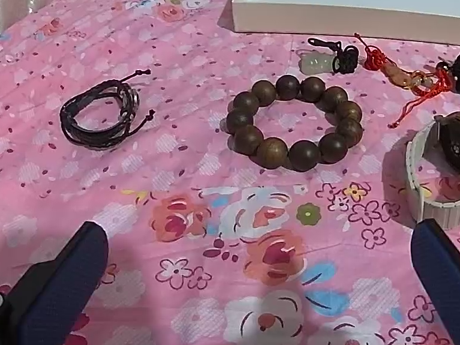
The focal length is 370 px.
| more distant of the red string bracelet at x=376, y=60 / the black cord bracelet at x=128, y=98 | The red string bracelet. |
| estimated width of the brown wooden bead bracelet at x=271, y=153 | 3.6 inches. |
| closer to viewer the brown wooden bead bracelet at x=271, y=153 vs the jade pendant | The brown wooden bead bracelet. |
